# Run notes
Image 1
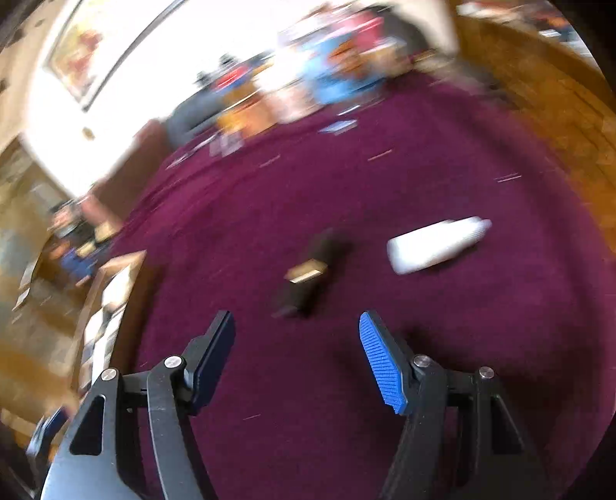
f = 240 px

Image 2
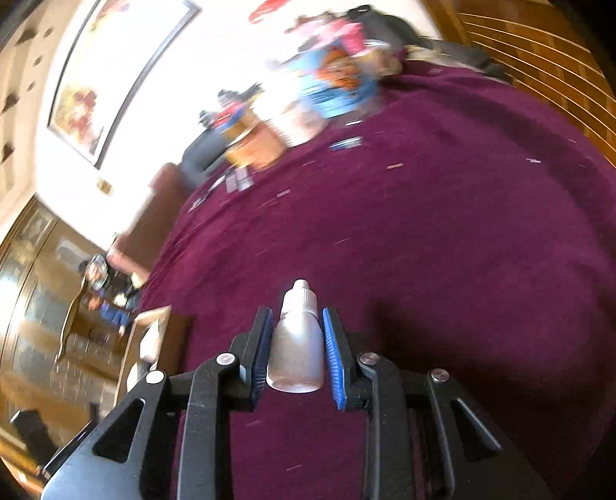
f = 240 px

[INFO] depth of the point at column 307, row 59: 22.9 centimeters.
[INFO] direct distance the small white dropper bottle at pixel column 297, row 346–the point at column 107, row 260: 206.7 centimeters.
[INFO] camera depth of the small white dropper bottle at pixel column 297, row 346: 10.1 centimeters.
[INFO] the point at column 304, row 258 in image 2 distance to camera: 22.6 centimeters.
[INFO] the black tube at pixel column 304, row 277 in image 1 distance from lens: 17.6 centimeters.
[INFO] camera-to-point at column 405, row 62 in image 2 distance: 29.8 centimeters.
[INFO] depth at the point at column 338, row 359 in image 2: 8.0 centimeters.
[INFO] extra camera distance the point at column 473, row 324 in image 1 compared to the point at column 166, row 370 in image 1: 5.6 centimeters.
